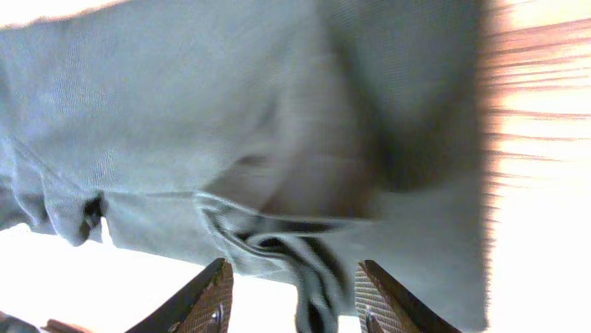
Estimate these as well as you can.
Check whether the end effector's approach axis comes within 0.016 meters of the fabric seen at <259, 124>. no
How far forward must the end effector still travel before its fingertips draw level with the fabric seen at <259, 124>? Looks like 0.075 meters.
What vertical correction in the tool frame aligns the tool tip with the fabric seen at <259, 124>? It's 0.027 meters up.
